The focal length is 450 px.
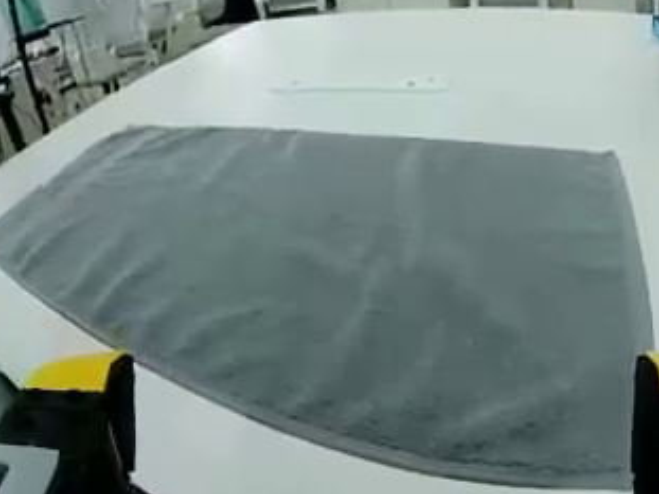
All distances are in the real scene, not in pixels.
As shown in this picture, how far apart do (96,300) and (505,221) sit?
354 mm

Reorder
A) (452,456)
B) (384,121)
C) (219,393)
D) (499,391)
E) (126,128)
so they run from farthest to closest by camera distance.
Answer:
1. (126,128)
2. (384,121)
3. (219,393)
4. (499,391)
5. (452,456)

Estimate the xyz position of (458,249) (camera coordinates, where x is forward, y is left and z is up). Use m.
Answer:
(0.334, -0.098, -0.003)

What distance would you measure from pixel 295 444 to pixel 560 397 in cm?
14.9

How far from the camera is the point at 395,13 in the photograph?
1.045m

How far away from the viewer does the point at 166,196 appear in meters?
0.476

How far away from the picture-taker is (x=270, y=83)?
2.397 ft

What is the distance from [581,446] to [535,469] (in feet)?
0.093

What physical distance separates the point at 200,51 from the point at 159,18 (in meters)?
3.080

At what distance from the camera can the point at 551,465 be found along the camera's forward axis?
0.192m

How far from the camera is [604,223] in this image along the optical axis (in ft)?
1.034

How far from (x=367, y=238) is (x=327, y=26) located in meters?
0.872

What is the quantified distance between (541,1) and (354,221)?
259.9cm

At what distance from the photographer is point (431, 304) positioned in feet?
0.977

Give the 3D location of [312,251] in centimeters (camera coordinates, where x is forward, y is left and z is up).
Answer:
(36.4, 1.4, -0.4)

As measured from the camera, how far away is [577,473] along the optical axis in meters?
0.183

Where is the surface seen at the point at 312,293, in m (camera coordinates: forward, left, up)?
(0.327, 0.012, -0.034)

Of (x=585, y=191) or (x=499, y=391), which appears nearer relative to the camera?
(x=499, y=391)

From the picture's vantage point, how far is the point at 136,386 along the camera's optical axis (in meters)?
0.280

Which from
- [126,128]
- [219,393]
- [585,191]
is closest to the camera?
[219,393]

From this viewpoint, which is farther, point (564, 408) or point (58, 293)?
point (58, 293)

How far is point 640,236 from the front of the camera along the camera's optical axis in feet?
0.965

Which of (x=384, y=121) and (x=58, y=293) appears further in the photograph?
(x=384, y=121)
